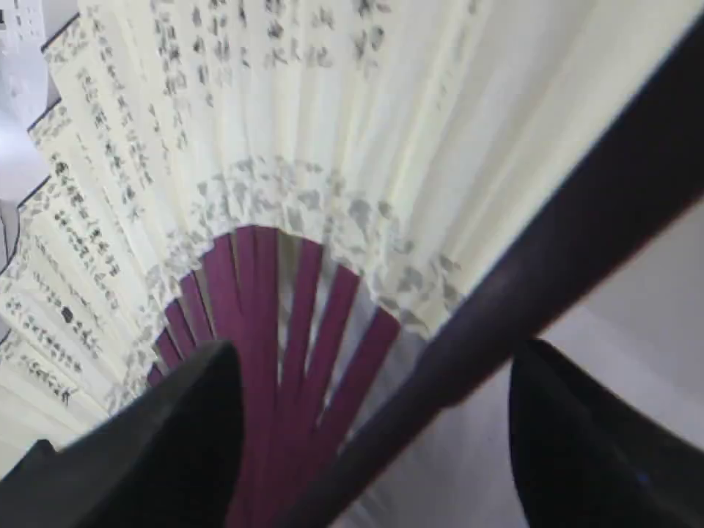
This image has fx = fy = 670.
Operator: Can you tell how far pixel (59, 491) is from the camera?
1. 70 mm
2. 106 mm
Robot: 1
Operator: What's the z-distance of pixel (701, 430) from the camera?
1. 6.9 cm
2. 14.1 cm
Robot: 2
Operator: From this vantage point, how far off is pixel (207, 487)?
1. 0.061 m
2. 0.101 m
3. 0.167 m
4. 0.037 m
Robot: 2
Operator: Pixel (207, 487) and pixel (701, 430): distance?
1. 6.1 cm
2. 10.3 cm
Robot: 2
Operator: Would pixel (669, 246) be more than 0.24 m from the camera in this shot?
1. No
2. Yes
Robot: 1
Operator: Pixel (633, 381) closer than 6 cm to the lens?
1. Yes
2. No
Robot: 2
